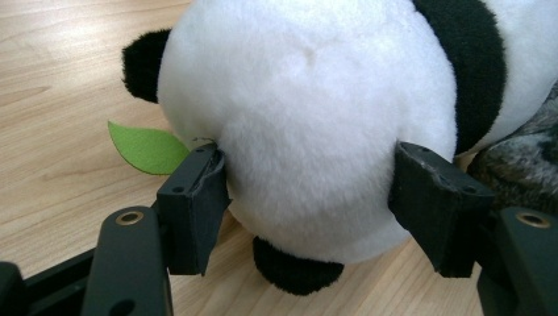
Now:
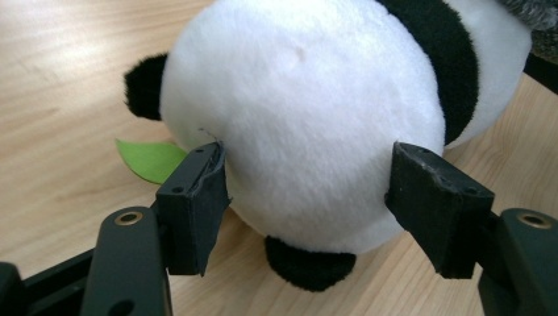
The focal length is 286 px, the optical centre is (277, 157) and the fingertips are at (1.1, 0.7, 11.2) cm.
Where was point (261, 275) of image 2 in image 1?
[249, 266]
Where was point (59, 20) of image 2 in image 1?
out of view
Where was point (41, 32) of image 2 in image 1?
[36, 9]
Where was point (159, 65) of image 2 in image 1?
[161, 43]
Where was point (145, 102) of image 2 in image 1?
[143, 82]
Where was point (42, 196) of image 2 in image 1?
[27, 175]
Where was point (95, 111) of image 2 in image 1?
[88, 90]
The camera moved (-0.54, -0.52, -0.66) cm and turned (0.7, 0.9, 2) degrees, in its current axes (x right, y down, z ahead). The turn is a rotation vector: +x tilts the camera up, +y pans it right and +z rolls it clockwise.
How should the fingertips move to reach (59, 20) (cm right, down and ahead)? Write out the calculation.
Same point in image 1: out of view, so can't triangulate
Depth ~ 21.3 cm
Right of the camera ~ -16.4 cm
Down from the camera ~ -10.3 cm
Offset = (right, down, depth) - fingertips = (-16.4, -10.3, 21.3) - (1.1, 0.7, 11.2) = (-17.5, -11.0, 10.1) cm
Would the fingertips close on that exact spot? no
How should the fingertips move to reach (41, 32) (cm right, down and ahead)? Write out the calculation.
Same point in image 1: (36, 9)
Lens distortion: small
Corrected for the turn = (36, 9) rotated by (-0.7, -0.9, -2) degrees = (25, 20)
Parallax in x = 25 - 41 = -16 px
Pixels from centre = 25 - 277 = -252 px
Depth = (focal length * move right - pixels from centre * move ahead) / parallax = (286 * (-0.54) - (-252) * (-0.66)) / (-16) = (-154.44 - 166.32) / (-16) = -320.76 / (-16) = 20.0 cm
Right of the camera ~ -16.7 cm
Down from the camera ~ -8.8 cm
Offset = (right, down, depth) - fingertips = (-16.7, -8.8, 20.0) - (1.1, 0.7, 11.2) = (-17.8, -9.5, 8.8) cm
Would the fingertips close on that exact spot? no
